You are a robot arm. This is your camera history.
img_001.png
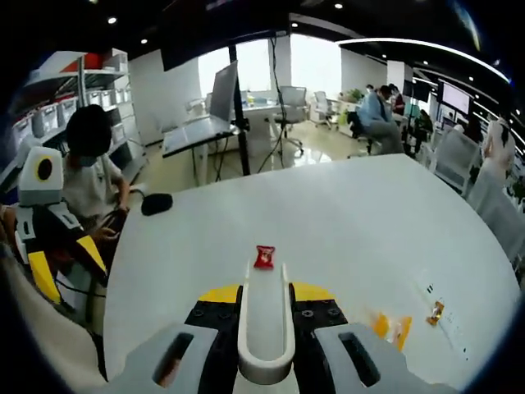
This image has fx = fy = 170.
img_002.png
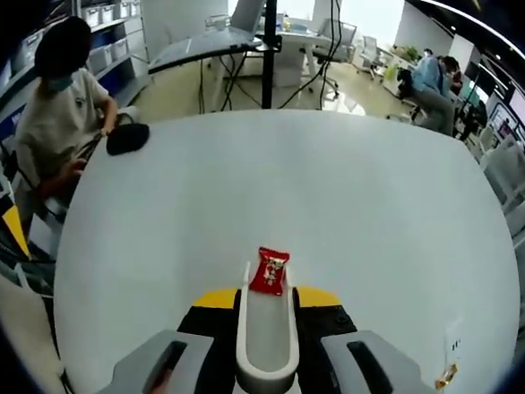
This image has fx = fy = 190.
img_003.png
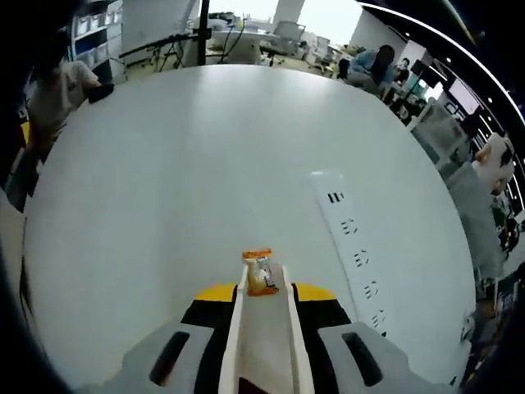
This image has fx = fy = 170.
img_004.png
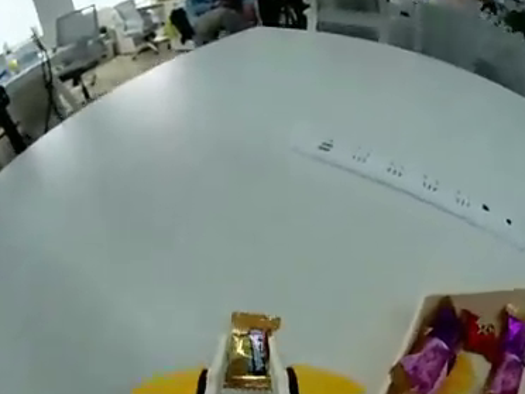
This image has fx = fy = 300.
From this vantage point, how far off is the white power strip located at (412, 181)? 29.3 cm
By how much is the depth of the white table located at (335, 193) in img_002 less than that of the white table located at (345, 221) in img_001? 10.8 cm
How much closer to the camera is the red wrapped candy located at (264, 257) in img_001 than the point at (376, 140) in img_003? 5.6 cm
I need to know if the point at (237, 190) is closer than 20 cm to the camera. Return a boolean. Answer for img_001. false
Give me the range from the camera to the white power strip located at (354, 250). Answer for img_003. 18.1 cm
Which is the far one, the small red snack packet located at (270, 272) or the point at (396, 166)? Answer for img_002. the point at (396, 166)
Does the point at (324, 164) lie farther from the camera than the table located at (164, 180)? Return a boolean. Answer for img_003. true
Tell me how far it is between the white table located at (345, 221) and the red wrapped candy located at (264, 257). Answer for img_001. 19.0 cm
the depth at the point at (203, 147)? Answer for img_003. 21.1 cm
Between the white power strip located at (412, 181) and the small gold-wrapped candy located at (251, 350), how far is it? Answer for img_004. 25.1 cm
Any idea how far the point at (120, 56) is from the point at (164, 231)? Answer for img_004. 469.9 cm
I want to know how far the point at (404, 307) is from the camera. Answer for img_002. 14.8 cm
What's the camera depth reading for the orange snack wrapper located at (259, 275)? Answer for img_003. 14.1 cm
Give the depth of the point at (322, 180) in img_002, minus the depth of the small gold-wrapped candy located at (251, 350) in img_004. 11.6 cm
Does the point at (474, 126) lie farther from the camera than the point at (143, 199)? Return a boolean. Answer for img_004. true
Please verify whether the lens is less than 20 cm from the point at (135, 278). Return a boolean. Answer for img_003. true
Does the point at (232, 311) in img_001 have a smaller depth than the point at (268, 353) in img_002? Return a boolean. true
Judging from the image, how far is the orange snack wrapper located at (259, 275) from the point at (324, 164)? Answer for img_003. 17.9 cm
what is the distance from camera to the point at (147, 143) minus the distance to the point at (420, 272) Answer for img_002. 11.2 cm
